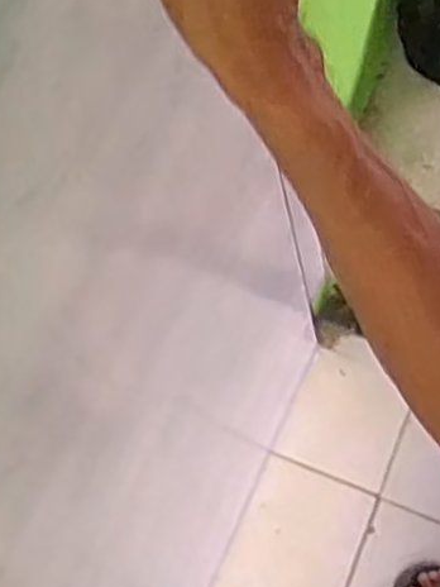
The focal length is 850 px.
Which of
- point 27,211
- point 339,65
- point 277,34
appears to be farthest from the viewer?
point 339,65

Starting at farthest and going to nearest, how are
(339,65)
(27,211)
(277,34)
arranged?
(339,65) > (27,211) > (277,34)

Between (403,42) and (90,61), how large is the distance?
4.423 feet

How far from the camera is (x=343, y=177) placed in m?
0.37

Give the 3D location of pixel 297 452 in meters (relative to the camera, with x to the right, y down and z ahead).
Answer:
(0.134, 0.272, 1.467)

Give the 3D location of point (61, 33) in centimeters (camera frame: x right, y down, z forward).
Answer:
(-8.4, -13.8, 44.7)

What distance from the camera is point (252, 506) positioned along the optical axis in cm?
147.1

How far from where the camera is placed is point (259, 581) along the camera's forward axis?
145.0 cm

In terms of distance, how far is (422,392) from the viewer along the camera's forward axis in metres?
0.40

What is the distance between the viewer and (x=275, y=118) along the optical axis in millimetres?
361

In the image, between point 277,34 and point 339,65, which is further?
point 339,65

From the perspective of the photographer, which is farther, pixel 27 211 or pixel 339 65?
pixel 339 65

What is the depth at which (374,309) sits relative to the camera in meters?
0.39

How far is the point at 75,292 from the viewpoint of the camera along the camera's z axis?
22.55 inches

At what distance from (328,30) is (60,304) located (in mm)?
1215

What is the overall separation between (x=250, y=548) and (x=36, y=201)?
1.09 metres

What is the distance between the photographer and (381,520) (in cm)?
143.9

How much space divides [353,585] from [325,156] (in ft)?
3.99

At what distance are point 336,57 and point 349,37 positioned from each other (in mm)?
50

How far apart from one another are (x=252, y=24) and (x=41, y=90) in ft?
0.51

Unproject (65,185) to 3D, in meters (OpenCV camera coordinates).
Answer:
(-0.094, -0.066, 0.514)

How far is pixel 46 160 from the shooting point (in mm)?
484
